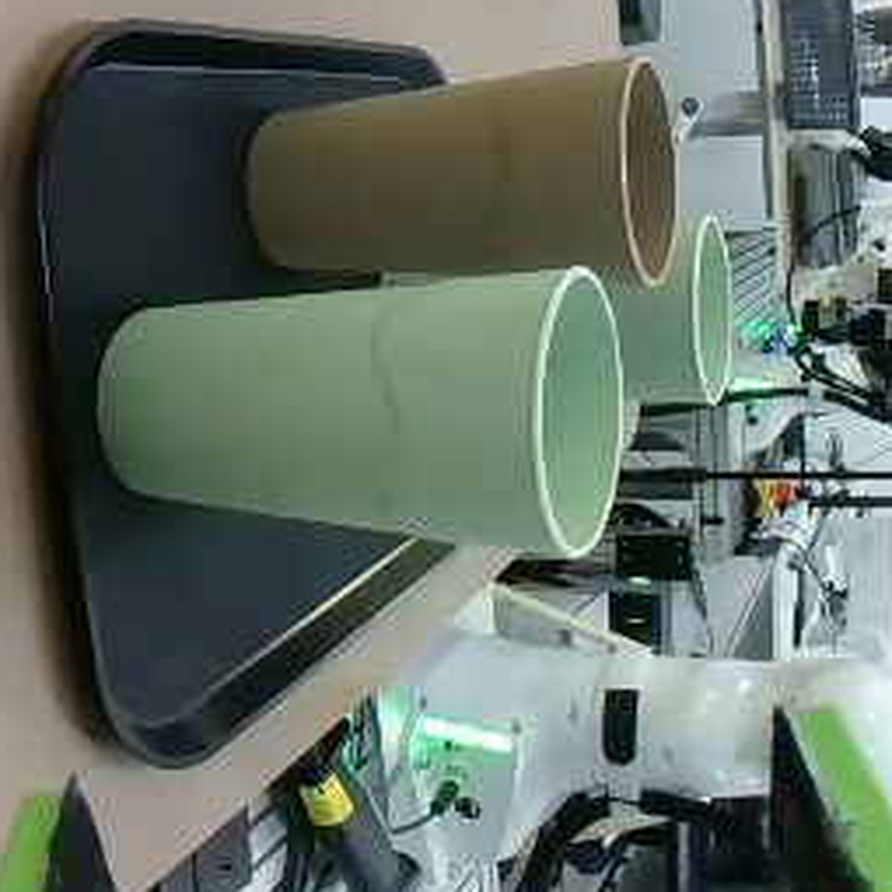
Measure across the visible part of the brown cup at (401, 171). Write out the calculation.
Real size ≈ 16.0 cm
Edge pixels: (250, 171), (673, 171)
Apparent size = 673 − 250 = 423 px
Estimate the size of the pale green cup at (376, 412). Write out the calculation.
Real size ≈ 17.0 cm
Edge pixels: (99, 412), (620, 412)
Apparent size = 620 − 99 = 521 px
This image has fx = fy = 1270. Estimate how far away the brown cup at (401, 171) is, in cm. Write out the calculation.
Depth = focal length × real size / apparent size = 1270 × 16.0 / 423 = 48.0 cm
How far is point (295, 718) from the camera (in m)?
0.525
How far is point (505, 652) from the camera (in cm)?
93.9
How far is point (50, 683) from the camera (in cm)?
37.8
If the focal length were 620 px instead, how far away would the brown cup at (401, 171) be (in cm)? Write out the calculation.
Depth = focal length × real size / apparent size = 620 × 16.0 / 423 = 23.5 cm
